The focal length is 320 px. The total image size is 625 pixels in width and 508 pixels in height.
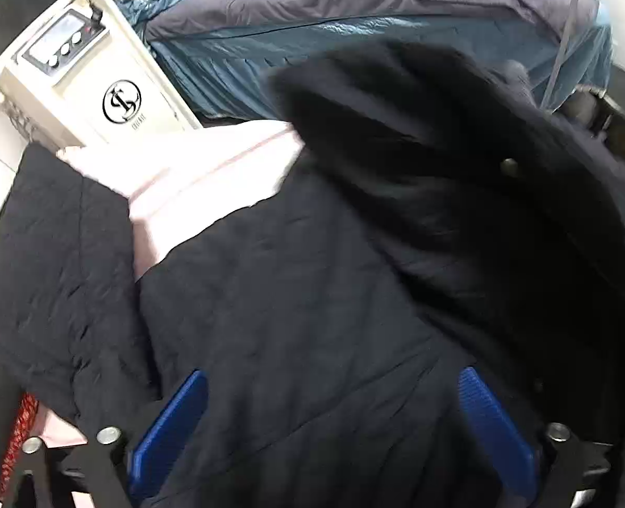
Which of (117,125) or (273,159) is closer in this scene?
(273,159)

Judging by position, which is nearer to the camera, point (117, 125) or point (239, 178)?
point (239, 178)

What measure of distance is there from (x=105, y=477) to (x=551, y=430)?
0.361ft

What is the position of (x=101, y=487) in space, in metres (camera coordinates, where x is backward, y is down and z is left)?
(-0.042, 0.047, 0.046)

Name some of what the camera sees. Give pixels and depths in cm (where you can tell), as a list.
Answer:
- screen (48, 40)
- pink polka-dot sheet (189, 185): 33.5 cm
- large black quilted jacket (314, 289)

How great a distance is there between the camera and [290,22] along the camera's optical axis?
70.7 centimetres

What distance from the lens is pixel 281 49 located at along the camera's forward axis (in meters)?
0.829

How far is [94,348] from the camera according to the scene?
196 mm

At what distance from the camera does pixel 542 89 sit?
1.643ft

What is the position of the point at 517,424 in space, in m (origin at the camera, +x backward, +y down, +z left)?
(-0.064, 0.045, -0.055)

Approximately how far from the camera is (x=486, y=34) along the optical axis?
0.459 meters

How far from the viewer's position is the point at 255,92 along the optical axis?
1112mm

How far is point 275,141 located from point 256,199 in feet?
0.250

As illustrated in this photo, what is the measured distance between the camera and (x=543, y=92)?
508 mm

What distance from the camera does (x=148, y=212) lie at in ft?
1.110

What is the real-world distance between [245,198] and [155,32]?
1.237 meters

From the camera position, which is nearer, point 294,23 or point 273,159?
point 273,159

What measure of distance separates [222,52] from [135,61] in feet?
1.151
